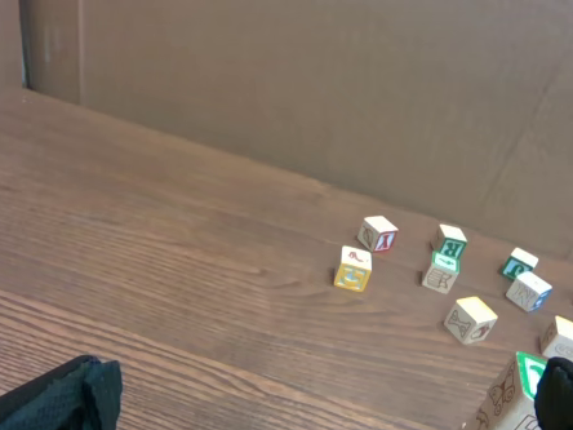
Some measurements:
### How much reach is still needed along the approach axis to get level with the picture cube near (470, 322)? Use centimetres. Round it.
24 centimetres

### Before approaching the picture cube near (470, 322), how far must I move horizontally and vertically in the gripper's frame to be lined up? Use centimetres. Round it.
Right by 14 centimetres / down by 17 centimetres

